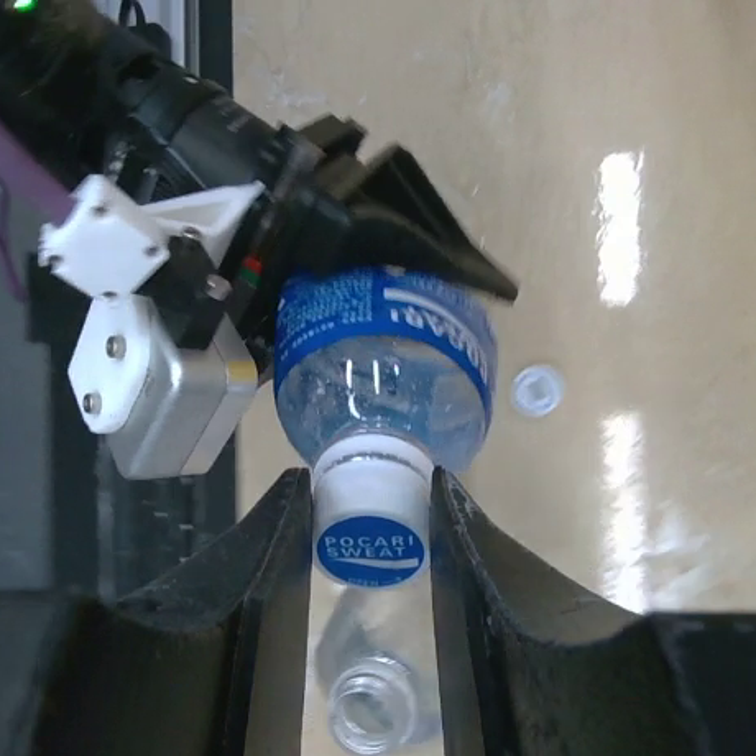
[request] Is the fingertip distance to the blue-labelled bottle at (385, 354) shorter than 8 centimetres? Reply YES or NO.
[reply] YES
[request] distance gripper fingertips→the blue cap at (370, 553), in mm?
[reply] 20
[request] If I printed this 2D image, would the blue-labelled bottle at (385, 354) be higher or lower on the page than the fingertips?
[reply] higher
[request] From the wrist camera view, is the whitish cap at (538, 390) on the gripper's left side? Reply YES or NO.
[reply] NO
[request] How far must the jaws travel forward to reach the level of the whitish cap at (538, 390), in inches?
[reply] 6.6
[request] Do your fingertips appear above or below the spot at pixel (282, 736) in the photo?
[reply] above
